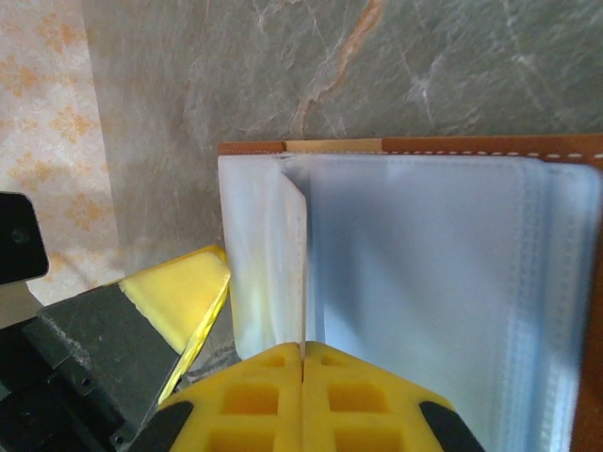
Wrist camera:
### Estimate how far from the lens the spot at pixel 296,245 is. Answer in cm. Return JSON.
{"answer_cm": 11.9}

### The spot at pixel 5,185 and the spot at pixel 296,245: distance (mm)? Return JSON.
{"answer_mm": 612}

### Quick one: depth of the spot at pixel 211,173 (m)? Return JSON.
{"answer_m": 0.195}

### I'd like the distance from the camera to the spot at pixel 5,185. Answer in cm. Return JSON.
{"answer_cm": 53.9}

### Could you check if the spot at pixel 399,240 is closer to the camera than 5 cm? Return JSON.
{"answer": false}

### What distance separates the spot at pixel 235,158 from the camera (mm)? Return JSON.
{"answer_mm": 140}

